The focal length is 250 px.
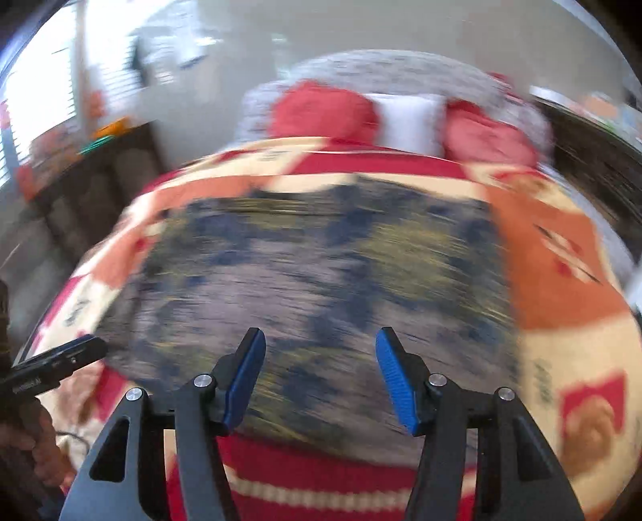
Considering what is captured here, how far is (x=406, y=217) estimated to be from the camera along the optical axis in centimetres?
26.6

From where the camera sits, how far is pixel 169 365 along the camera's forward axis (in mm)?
191

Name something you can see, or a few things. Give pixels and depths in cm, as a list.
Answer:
- garment (321, 265): 25.3 cm

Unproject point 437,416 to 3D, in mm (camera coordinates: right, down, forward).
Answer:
(34, 43, 57)

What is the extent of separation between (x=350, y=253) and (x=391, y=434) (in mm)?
177

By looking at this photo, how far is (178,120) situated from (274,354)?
1760mm

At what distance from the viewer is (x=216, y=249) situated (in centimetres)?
30.4

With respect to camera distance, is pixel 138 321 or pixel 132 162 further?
pixel 132 162

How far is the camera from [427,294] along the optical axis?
206 mm

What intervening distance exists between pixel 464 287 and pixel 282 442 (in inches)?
7.81

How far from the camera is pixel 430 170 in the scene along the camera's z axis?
1.156ft

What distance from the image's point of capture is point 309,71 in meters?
0.760

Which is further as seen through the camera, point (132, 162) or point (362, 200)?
point (132, 162)

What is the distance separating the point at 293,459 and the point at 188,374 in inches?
4.59

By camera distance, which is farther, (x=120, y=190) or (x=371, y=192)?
(x=120, y=190)

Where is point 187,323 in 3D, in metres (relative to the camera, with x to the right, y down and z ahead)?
(-0.139, 0.056, 0.226)

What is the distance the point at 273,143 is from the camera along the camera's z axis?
523 millimetres

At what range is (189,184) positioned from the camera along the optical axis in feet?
1.368
